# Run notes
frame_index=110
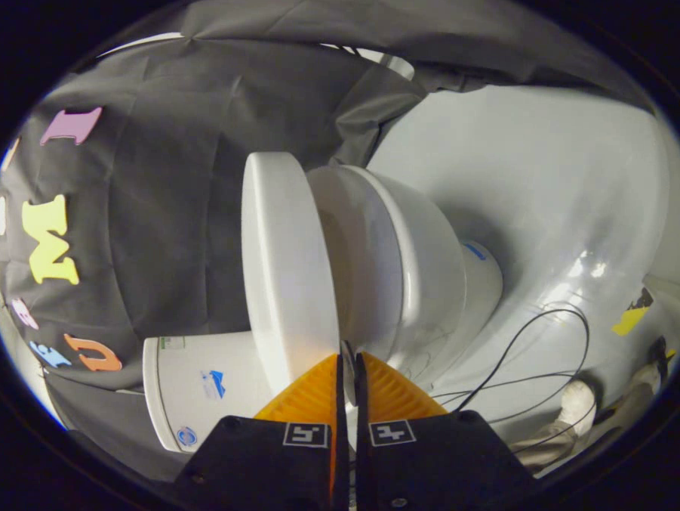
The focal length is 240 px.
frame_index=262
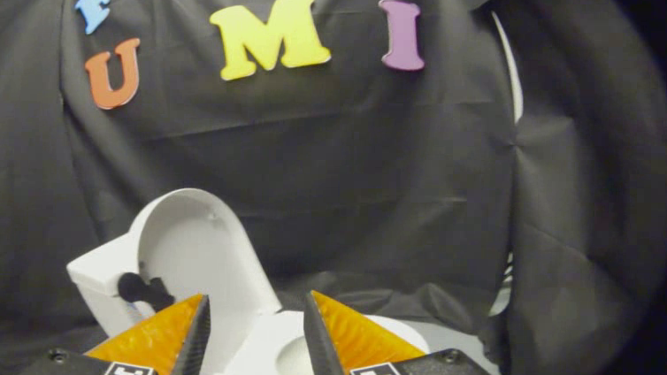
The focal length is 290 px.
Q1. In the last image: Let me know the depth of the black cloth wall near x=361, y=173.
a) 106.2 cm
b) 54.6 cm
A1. a)

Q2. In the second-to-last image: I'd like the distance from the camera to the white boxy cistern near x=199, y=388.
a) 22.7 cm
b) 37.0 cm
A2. b)

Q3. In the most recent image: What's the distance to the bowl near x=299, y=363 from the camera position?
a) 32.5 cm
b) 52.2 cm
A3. b)

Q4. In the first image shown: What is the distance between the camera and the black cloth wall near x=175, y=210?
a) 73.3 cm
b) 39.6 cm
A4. a)

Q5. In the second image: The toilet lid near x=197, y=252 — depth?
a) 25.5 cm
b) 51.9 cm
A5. b)

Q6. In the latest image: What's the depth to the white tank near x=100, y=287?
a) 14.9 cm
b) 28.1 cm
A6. b)

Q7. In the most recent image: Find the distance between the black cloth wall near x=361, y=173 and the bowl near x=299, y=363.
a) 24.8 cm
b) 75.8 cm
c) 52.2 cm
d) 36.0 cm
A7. b)

